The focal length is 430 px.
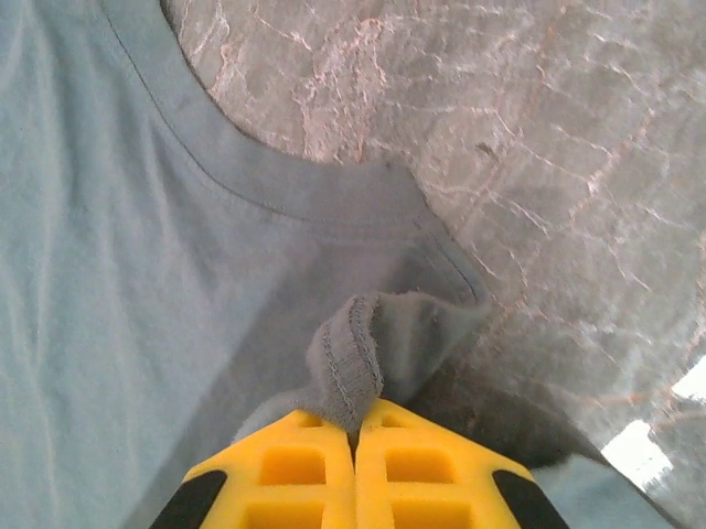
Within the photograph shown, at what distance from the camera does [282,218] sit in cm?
19.1

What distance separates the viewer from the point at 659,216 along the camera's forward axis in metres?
0.14

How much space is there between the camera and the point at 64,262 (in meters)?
0.24

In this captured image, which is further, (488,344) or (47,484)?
(47,484)

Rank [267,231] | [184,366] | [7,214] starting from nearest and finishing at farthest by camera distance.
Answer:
[267,231] < [184,366] < [7,214]

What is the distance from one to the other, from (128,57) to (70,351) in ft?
0.54

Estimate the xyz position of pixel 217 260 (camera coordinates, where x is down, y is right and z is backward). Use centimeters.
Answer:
(0.0, -6.6, -20.5)

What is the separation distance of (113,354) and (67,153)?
0.11m

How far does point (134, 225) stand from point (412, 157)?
0.15m

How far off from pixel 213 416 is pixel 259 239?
0.306 ft

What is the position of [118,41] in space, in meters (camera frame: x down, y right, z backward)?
(-0.111, -0.121, -0.215)

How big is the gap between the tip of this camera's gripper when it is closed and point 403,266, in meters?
0.09

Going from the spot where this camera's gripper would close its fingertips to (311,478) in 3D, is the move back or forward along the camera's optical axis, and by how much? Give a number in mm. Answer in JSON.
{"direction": "back", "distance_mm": 19}

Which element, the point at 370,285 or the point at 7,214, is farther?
the point at 7,214

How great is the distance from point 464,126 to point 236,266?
11.7cm

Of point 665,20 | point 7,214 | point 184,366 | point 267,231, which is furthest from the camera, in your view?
point 7,214

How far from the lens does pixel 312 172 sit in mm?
184

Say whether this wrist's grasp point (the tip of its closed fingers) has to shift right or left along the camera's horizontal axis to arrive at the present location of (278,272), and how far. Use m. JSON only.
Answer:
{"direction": "left", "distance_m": 0.036}

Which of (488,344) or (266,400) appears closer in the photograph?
(488,344)

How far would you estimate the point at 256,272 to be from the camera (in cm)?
19.7

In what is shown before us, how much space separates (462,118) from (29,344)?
0.918ft

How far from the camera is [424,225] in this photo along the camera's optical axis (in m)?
0.17

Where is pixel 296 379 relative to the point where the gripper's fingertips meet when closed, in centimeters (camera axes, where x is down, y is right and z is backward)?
(1.9, -2.8, -10.2)

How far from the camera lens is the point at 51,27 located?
0.23 meters

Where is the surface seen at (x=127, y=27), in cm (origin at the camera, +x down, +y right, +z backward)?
(-11.7, -11.5, -21.3)

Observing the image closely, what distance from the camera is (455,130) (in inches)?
6.41

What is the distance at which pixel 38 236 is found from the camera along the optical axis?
247 mm
